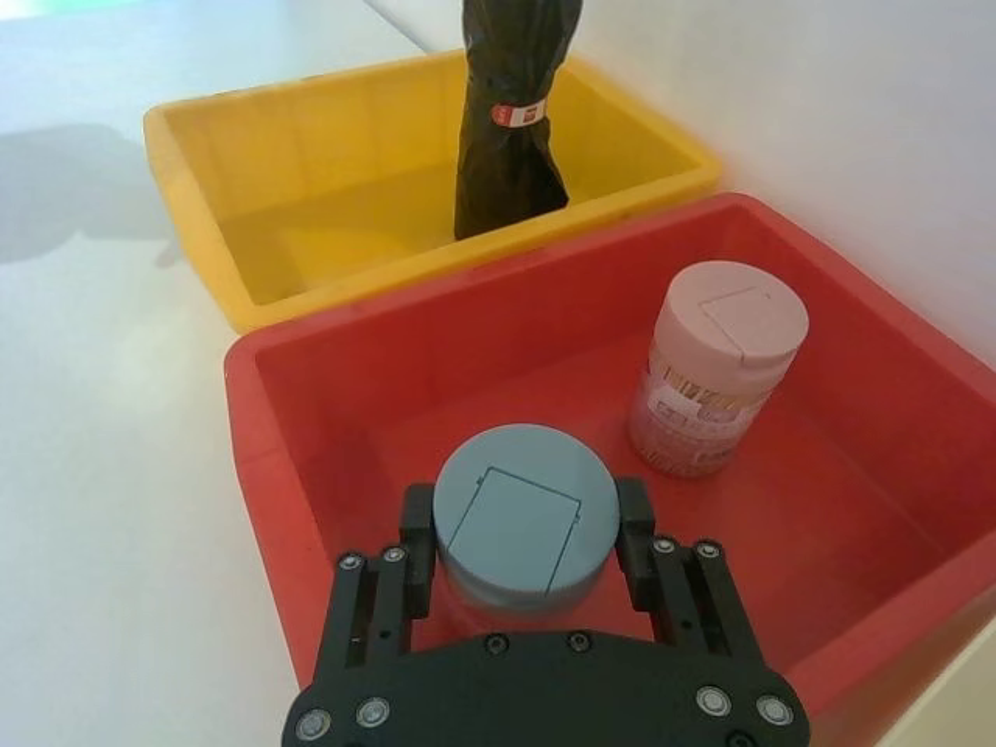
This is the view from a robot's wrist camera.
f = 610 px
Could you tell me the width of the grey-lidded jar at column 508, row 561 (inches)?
2.0 in
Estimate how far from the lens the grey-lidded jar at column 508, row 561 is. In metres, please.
0.158 m
